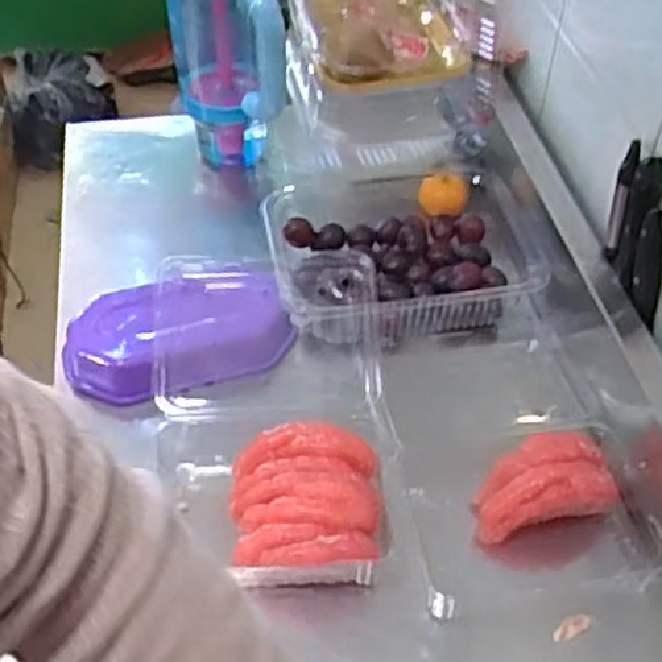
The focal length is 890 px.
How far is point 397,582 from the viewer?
60.5 cm

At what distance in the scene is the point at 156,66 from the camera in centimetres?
238.2

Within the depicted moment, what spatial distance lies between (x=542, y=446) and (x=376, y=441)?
12.0 cm

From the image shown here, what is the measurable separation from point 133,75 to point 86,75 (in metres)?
0.232

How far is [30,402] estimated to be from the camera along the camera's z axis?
0.300 m

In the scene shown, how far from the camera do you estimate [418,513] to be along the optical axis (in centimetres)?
64.8

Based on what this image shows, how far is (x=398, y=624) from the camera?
58.9 centimetres

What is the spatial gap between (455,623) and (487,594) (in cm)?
2.8

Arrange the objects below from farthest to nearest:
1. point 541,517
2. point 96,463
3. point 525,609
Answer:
point 541,517 → point 525,609 → point 96,463

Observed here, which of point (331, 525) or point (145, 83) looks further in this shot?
point (145, 83)

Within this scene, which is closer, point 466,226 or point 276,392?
point 276,392

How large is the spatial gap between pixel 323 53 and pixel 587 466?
457mm

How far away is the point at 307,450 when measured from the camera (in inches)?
24.68

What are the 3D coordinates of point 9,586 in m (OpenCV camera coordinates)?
(-0.103, 0.082, 0.285)

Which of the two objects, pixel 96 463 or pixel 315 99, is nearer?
pixel 96 463

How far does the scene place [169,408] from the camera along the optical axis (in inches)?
26.41

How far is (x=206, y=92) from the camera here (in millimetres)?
954

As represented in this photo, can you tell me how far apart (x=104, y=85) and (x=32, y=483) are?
81.21 inches

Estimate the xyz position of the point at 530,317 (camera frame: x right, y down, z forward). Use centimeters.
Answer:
(17.3, -1.2, 77.4)

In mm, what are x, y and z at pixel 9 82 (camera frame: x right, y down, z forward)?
(-791, -612, 2218)

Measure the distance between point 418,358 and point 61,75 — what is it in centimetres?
172.3

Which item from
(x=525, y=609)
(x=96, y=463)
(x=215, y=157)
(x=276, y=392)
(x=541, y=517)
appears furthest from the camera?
(x=215, y=157)

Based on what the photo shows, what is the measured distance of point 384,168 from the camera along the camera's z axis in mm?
865
